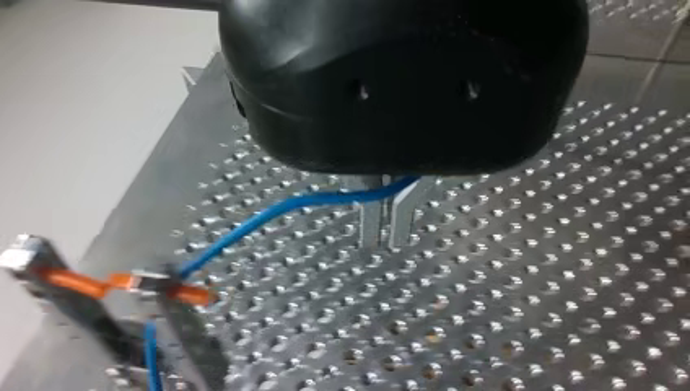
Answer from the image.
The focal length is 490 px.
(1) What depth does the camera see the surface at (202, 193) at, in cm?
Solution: approximately 33.2 centimetres
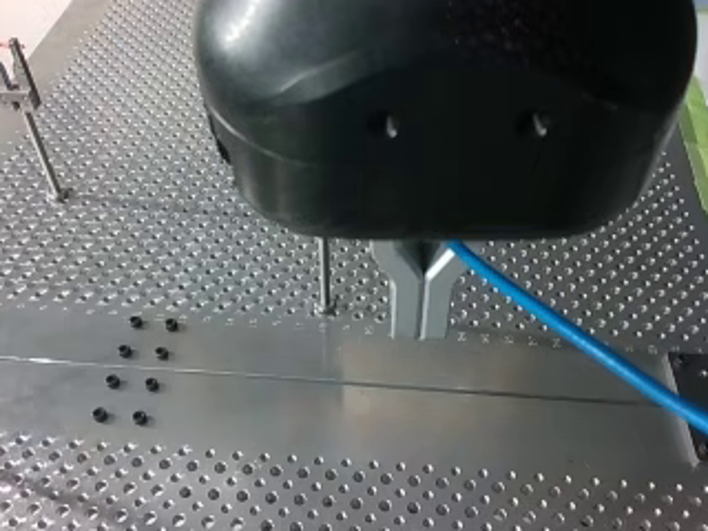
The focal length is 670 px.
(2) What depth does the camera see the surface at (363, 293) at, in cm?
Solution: approximately 60.4 centimetres
